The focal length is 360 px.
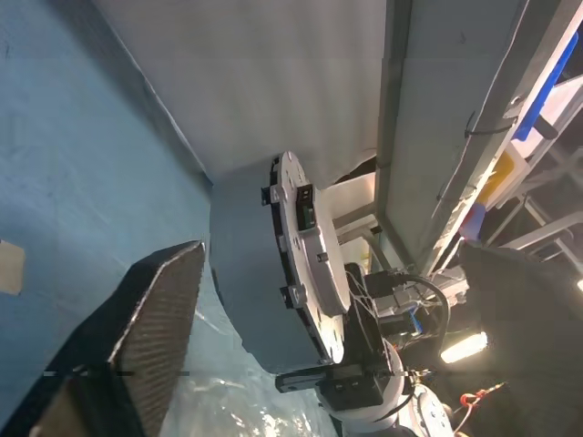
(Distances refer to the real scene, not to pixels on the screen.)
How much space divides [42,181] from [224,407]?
9.70 inches

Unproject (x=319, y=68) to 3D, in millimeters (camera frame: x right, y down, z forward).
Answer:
(49, -276, 648)

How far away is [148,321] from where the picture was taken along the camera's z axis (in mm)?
69

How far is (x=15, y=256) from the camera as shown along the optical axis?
16.9cm

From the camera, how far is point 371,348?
0.739 feet

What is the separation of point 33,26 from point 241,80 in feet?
1.121

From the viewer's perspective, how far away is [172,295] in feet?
0.263

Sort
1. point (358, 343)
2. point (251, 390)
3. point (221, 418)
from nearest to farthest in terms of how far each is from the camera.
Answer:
1. point (358, 343)
2. point (221, 418)
3. point (251, 390)

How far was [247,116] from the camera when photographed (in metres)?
0.666

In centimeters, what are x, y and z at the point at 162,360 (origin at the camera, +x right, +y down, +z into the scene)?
(-2.6, 2.8, 7.3)

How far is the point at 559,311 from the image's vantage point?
0.067 meters

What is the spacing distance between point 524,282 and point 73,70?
0.398 metres

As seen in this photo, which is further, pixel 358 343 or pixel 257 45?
pixel 257 45

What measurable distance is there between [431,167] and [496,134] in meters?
0.148

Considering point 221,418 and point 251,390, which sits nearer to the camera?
point 221,418

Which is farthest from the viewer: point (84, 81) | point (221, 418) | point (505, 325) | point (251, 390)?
point (251, 390)

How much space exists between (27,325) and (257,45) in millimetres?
524

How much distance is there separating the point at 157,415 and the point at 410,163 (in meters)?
0.664

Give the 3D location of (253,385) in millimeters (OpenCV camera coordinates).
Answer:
(-46, 199, 438)

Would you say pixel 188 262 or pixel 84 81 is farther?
pixel 84 81

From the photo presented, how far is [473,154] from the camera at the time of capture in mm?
493

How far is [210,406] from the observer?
0.308 meters

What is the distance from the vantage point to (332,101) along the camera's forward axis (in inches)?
28.61
